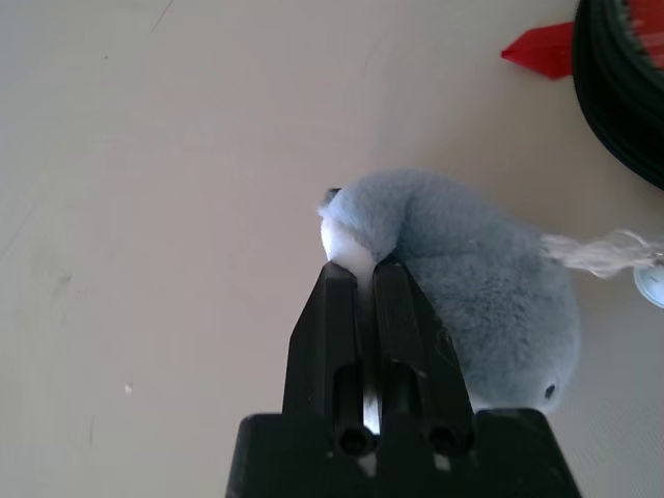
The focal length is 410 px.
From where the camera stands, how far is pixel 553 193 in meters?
0.155

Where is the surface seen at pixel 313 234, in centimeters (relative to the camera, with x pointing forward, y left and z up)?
(20.0, 0.9, 0.7)

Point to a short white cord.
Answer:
(602,252)

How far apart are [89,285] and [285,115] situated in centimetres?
17.3

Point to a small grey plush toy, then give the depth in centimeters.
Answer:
[471, 280], 12.0 centimeters

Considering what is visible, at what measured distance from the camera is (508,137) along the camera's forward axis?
172 millimetres

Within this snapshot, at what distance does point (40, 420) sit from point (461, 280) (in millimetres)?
267

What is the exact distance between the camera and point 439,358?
3.13 inches

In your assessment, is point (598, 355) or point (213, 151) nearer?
point (598, 355)

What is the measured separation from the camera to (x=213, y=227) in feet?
0.775

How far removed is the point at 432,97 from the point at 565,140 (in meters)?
0.066

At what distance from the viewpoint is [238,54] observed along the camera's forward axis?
0.953 ft

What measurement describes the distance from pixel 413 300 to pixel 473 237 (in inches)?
1.54

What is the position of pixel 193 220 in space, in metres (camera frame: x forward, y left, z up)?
(0.247, 0.084, 0.018)

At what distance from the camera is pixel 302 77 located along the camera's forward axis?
24.9cm

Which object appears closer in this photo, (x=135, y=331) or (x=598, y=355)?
(x=598, y=355)

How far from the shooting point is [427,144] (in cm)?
19.0

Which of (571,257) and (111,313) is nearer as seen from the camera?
(571,257)

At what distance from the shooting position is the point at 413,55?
0.214 metres
